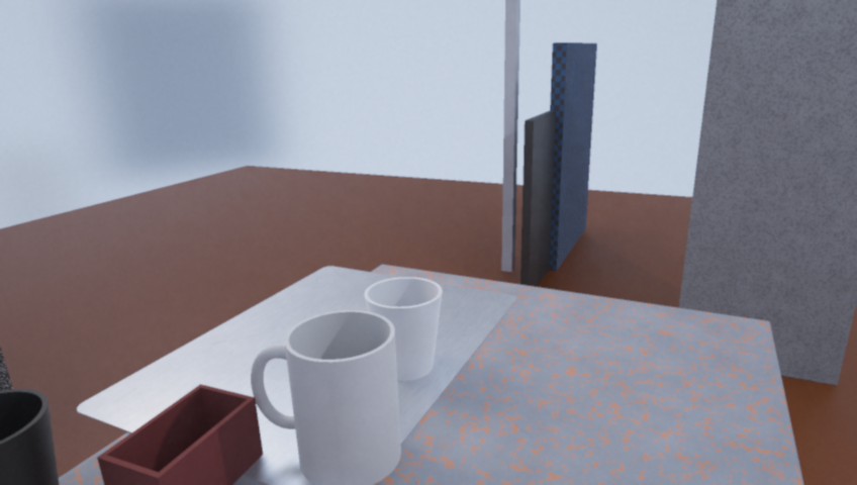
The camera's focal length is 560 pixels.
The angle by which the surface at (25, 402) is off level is 84 deg.
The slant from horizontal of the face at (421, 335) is 82 deg.
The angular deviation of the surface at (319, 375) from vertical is 0 deg.
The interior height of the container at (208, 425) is 49 mm.
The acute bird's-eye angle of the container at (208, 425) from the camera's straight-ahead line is 23 deg.
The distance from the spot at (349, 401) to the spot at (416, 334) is 148 mm.
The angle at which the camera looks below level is 18 deg.
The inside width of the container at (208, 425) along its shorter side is 47 mm.
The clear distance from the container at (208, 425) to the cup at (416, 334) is 135 mm.
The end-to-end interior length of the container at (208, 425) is 86 mm.
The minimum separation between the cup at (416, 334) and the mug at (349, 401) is 59 mm.
